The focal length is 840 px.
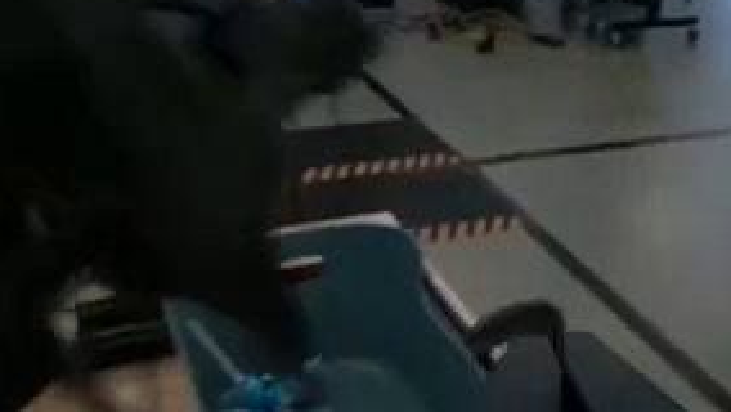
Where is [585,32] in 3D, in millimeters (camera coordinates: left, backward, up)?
(-1297, -4829, 1018)

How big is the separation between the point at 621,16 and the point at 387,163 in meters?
2.23

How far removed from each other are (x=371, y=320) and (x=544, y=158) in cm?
269.6

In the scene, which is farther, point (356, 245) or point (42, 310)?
point (356, 245)

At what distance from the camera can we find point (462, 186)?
299.5cm

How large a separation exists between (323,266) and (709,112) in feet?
11.66

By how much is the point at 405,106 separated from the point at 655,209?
1.29 meters

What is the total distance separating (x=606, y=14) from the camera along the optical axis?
15.489 ft

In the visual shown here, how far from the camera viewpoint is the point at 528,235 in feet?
8.80

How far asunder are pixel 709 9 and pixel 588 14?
0.96m

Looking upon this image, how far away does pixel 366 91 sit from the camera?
12.782ft

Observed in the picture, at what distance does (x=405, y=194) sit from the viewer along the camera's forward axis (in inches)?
116.16

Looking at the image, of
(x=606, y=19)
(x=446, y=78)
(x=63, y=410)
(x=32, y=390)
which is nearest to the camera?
(x=32, y=390)

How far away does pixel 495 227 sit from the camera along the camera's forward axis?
2.74 m

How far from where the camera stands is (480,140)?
339.4cm

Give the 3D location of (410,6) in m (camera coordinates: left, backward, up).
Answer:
(-0.275, -4.919, 1.163)

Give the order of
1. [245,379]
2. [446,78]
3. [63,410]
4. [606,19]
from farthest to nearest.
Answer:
[606,19], [446,78], [63,410], [245,379]

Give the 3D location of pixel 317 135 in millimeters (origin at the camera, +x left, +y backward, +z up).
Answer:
(181, -3429, 284)

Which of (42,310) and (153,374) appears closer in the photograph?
(42,310)

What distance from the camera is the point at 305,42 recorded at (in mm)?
292

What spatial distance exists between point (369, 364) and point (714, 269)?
2129 millimetres

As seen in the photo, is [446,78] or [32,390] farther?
[446,78]

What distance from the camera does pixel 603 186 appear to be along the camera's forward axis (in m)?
3.01
